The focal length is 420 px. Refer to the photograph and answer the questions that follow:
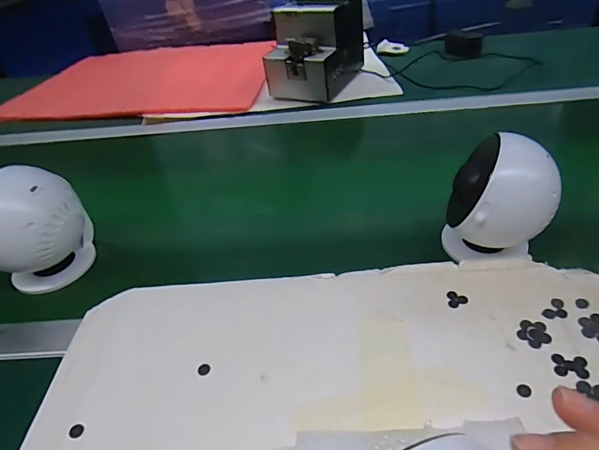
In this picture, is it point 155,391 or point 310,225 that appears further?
point 310,225

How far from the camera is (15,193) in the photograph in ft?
1.359

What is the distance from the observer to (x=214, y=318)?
0.397m

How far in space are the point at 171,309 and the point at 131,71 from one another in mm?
849

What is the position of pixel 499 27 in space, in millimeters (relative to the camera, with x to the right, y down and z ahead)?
(511, -502, 1053)

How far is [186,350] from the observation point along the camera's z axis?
37.7cm

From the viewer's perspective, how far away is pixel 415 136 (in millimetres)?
1281

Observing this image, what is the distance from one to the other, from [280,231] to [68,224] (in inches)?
42.96

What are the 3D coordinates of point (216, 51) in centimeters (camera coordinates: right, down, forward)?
(-20.2, -42.6, 105.1)

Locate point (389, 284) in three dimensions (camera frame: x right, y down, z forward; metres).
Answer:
(0.088, 0.058, 0.404)

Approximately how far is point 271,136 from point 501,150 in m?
1.045

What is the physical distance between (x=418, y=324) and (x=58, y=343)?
331mm

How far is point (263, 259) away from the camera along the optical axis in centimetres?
156.1

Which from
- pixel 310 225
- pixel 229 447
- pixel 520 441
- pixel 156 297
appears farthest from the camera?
pixel 310 225

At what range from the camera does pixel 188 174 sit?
1.357 meters

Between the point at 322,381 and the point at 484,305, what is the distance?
16.5 cm

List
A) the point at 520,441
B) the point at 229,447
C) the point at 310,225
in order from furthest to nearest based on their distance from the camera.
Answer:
the point at 310,225 → the point at 229,447 → the point at 520,441

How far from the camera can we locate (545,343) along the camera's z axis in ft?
1.120

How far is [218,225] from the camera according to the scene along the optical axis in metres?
1.481

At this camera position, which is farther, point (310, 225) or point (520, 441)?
point (310, 225)

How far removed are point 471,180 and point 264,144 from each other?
1030 millimetres

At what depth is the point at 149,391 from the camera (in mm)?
354
